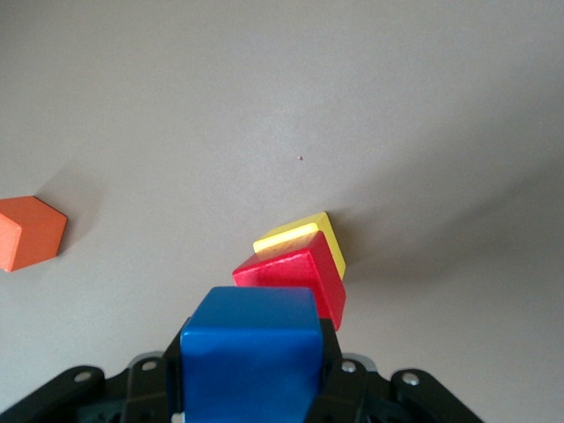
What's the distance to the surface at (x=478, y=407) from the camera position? around 268 mm
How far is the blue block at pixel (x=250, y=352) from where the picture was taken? around 122 mm
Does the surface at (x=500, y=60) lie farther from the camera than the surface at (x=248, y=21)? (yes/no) no
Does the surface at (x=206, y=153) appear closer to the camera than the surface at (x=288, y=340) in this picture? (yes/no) no
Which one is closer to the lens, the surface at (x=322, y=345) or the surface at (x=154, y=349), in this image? the surface at (x=322, y=345)
